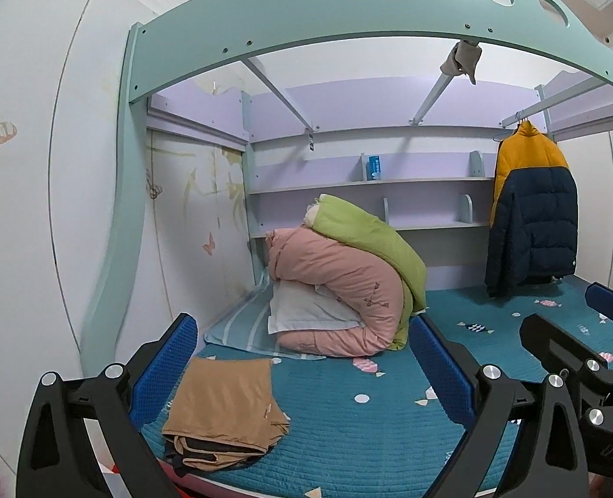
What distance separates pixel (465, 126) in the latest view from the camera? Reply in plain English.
Measured from the camera, pixel (465, 126) in the latest view is 1113 millimetres away.
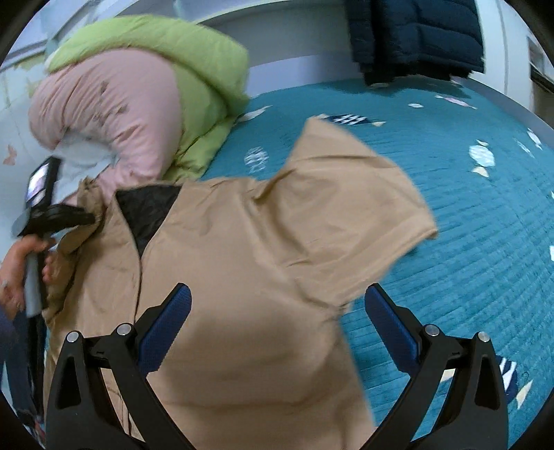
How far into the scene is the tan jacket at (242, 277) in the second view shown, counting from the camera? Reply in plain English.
The picture puts the tan jacket at (242, 277) in the second view shown at a depth of 190 millimetres.
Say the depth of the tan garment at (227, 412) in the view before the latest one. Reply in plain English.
The range from the camera to the tan garment at (227, 412) in the view before the latest one is 473 millimetres.
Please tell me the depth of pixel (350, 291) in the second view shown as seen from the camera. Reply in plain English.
By my estimate, pixel (350, 291) in the second view shown is 144 millimetres from the camera.
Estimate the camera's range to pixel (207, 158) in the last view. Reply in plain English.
The distance from the camera to pixel (207, 158) in the last view is 401 millimetres.
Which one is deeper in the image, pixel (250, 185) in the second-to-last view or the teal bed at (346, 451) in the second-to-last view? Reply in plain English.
When the teal bed at (346, 451) in the second-to-last view and pixel (250, 185) in the second-to-last view are compared by camera distance, the farther is pixel (250, 185) in the second-to-last view.
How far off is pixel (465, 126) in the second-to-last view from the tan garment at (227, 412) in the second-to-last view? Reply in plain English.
distance from the tan garment at (227, 412) in the second-to-last view to pixel (465, 126) in the second-to-last view is roughly 1558 millimetres
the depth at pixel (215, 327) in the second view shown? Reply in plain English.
The depth of pixel (215, 327) in the second view shown is 165 millimetres.
